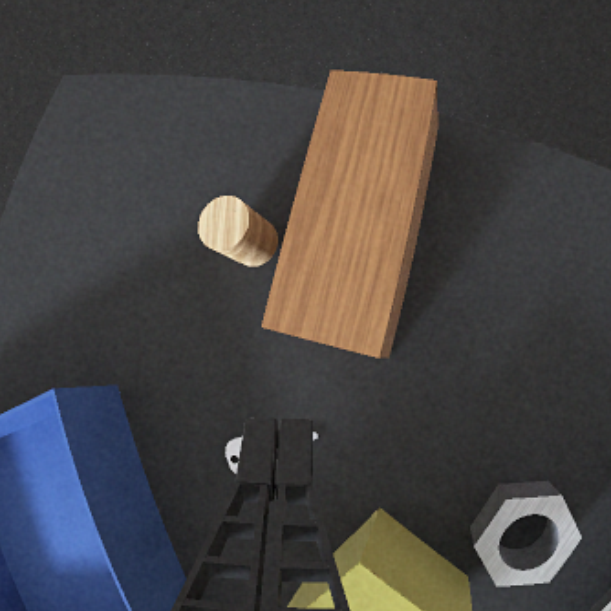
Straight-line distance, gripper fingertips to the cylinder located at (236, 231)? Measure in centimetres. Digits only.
8.1
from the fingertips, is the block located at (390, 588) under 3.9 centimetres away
No
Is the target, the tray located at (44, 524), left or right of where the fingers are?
left
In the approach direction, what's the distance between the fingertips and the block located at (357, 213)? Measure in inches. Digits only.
2.4
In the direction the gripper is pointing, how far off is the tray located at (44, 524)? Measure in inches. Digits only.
0.8
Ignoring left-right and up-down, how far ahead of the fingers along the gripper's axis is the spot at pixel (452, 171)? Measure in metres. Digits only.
0.101
